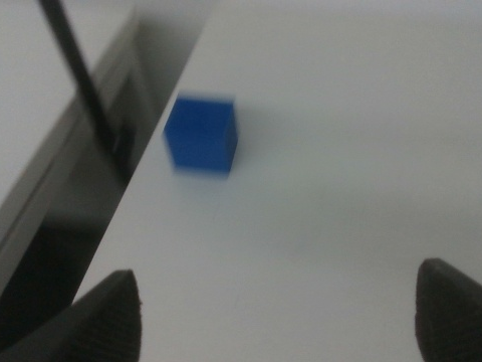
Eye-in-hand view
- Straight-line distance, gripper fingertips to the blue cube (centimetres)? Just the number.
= 26.6
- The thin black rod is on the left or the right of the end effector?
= left
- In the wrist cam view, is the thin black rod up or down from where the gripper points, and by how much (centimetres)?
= up by 0.7
